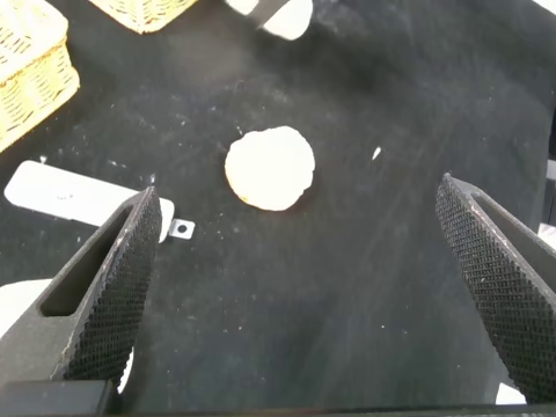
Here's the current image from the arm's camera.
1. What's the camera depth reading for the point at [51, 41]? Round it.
About 11 inches
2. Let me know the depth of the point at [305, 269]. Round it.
About 13 inches
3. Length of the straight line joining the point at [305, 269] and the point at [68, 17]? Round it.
About 14 inches
